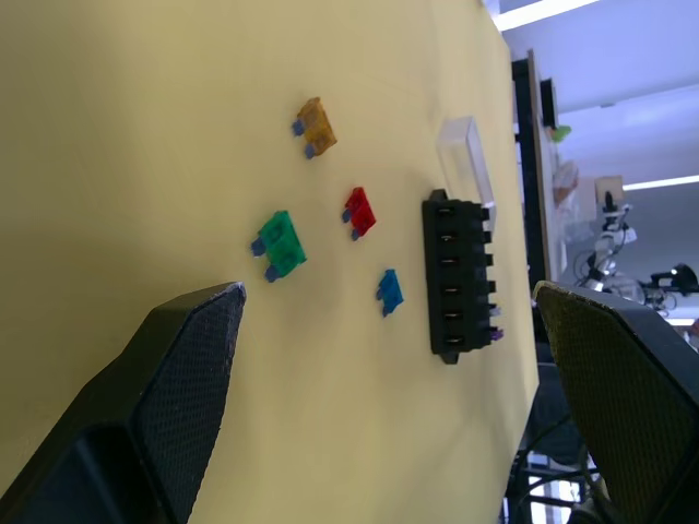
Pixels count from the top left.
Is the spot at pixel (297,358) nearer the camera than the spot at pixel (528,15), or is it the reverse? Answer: The spot at pixel (297,358)
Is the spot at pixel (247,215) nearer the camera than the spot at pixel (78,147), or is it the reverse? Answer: The spot at pixel (78,147)
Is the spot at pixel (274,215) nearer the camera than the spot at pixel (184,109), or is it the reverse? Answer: The spot at pixel (184,109)
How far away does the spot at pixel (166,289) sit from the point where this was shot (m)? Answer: Roughly 0.099 m
